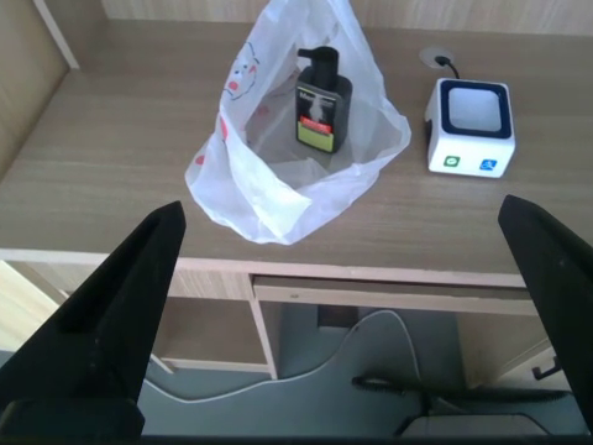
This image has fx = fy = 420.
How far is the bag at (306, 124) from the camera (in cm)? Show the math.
True span ≈ 18.8 cm
Edges: (226, 80), (382, 167)
Apparent span = sqrt((382 - 226)^2 + (167 - 80)^2) = 179 px
Distance from the camera = focal length * true span / apparent span = 420 * 18.8 / 179 = 44.1 cm
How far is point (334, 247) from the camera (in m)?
0.467
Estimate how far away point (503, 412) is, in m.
1.022
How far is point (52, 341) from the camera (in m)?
0.078
